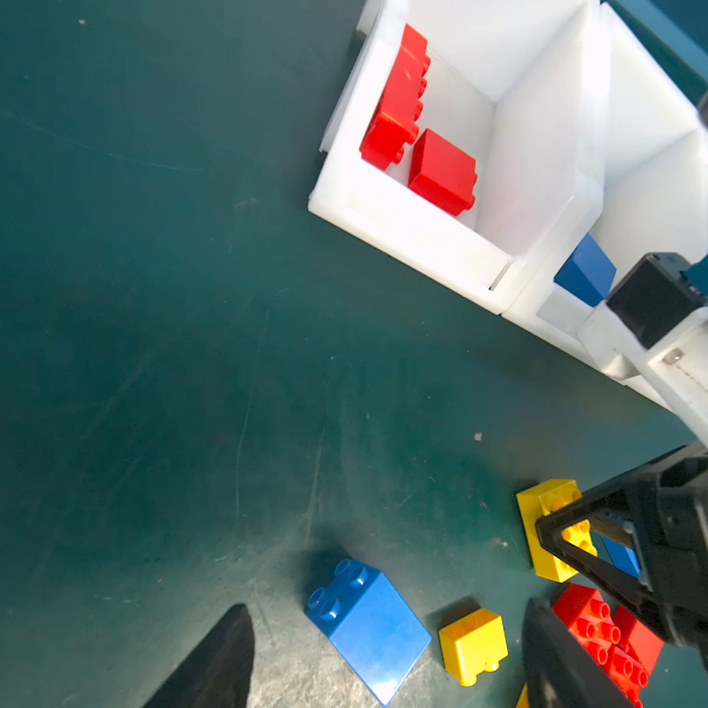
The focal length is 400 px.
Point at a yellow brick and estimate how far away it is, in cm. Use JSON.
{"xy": [474, 647], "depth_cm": 19.9}
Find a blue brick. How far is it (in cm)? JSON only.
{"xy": [368, 623], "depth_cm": 15.9}
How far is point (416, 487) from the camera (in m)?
0.21
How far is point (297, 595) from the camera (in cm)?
17.6
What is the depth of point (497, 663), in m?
0.21
